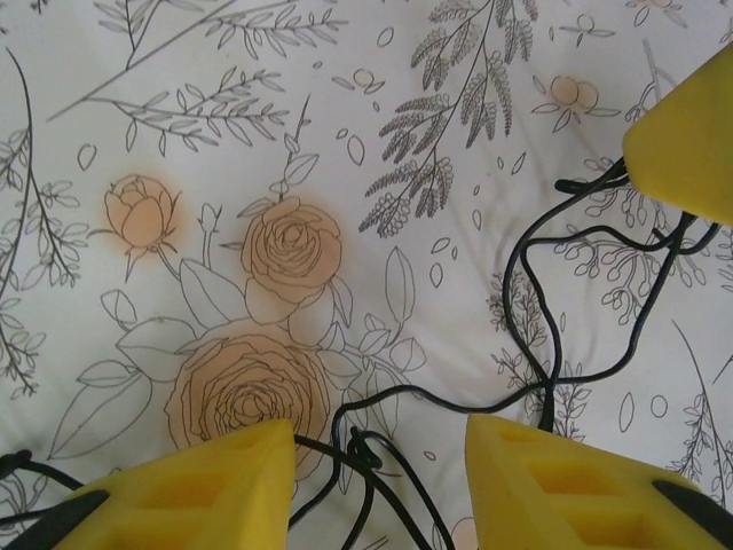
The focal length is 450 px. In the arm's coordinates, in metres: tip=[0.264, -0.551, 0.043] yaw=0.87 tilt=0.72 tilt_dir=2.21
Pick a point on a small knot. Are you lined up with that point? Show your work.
Small knot: pixel (364, 450)
Spot straight below the gripper: (363, 430)
Offset right in the picture ≈ 0.000 m
Offset up in the picture ≈ -0.005 m
Picture right, in the arm's axes = (cos(yaw), sin(yaw)) = (cos(0.87), sin(0.87)) = (0.645, 0.764)
Picture up, in the arm's axes = (-sin(yaw), cos(yaw)) = (-0.764, 0.645)
Move = offset right × picture right + offset up × picture up = 0.000 × (0.645, 0.764) + (-0.005) × (-0.764, 0.645) = (0.004, -0.003) m
Target = tip + move = (0.264, -0.551) + (0.004, -0.003) = (0.268, -0.554) m
Length of the move = √(0.004² + (-0.003)²) = 0.005 m
Lined up (within 0.02 m)? 0.005 < 0.02, so yes
